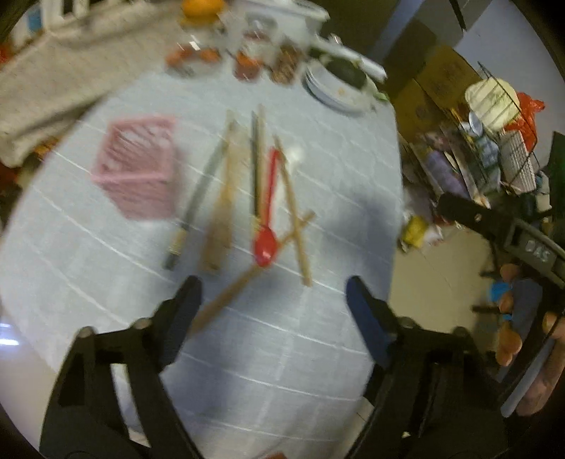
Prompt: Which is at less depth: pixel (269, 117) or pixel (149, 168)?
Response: Pixel (149, 168) is nearer the lens.

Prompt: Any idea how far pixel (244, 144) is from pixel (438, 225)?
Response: 0.656m

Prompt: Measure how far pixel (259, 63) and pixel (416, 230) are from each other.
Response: Around 0.591m, point to point.

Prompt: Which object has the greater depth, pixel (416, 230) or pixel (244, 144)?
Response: pixel (416, 230)

